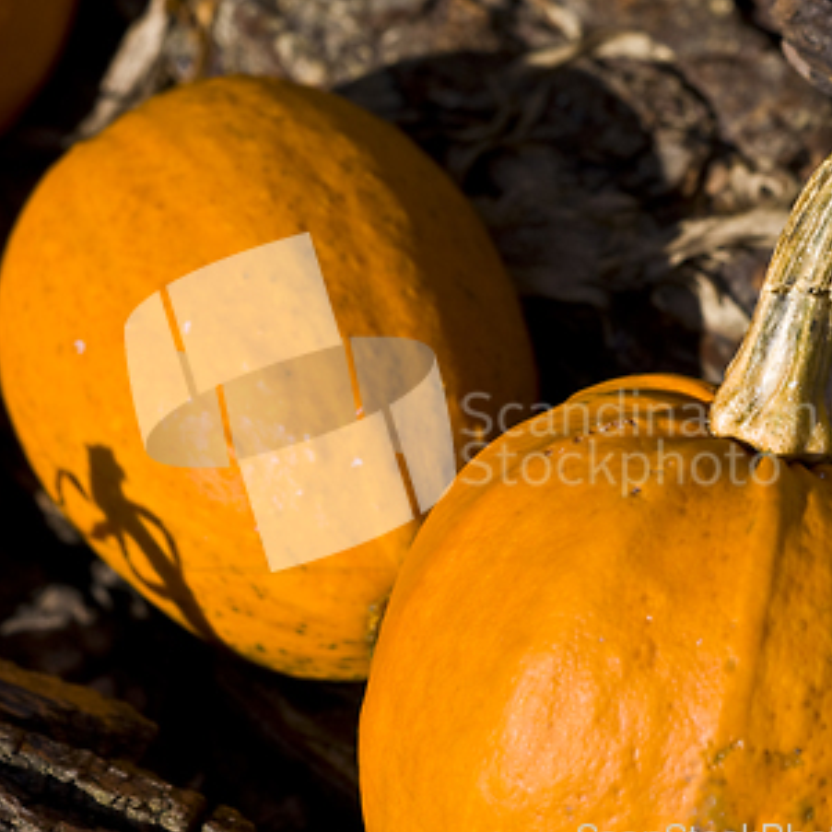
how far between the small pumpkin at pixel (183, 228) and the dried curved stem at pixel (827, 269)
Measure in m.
It comes to 0.152 metres.
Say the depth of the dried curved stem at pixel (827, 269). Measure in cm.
Depth: 32.2 centimetres.
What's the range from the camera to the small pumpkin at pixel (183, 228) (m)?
It's 0.359 metres away.
